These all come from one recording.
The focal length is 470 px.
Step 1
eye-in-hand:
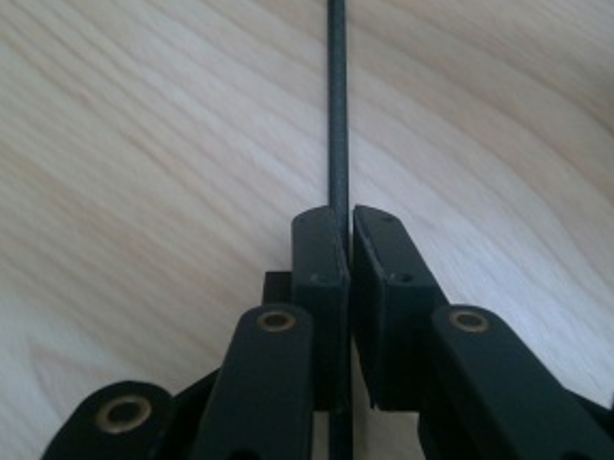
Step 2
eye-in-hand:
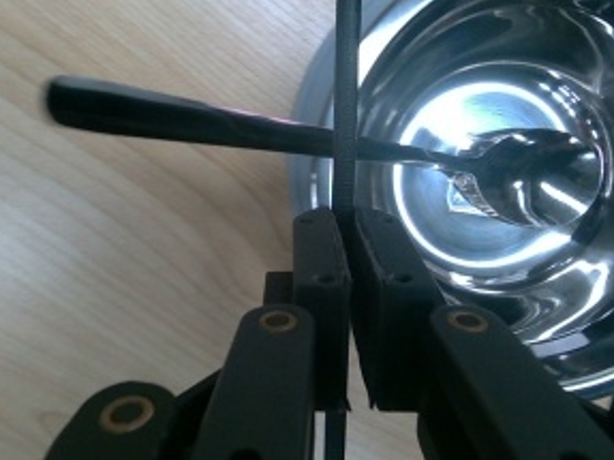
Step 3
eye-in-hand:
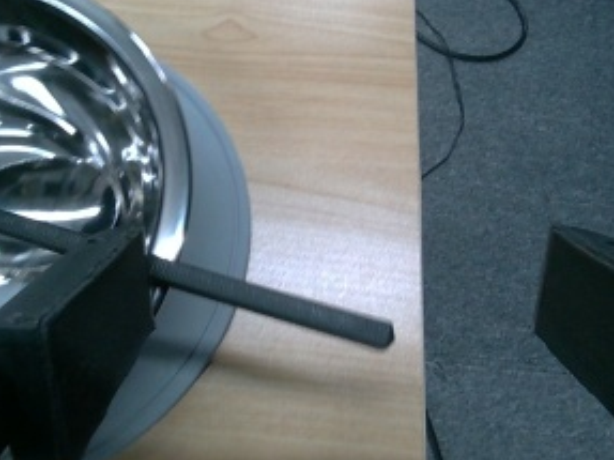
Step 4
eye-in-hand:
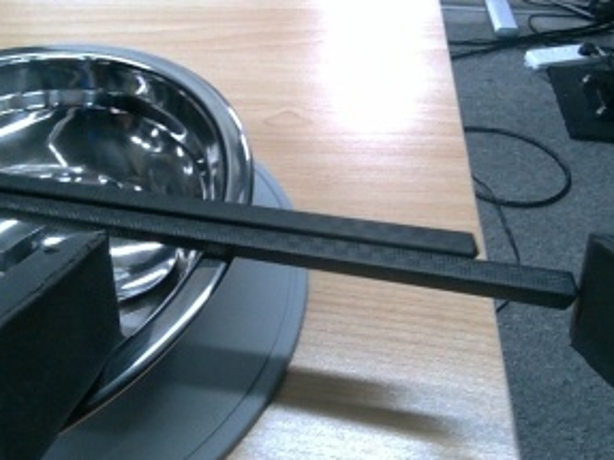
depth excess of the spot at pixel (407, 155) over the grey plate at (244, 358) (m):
0.060
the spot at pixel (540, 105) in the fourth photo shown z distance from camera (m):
1.246
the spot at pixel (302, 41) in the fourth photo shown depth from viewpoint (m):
0.252
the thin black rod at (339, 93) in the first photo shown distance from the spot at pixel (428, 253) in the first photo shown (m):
0.048
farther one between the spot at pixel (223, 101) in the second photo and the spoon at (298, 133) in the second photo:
spot at pixel (223, 101) in the second photo
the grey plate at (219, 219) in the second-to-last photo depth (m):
0.158
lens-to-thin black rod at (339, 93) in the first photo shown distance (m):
0.124
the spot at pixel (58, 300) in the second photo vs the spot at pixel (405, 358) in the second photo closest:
spot at pixel (405, 358) in the second photo
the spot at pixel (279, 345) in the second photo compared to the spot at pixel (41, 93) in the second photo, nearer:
spot at pixel (279, 345) in the second photo
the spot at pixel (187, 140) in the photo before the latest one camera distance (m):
0.116
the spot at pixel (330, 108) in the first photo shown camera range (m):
0.123
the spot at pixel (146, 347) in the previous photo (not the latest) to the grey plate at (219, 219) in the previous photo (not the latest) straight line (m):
0.047
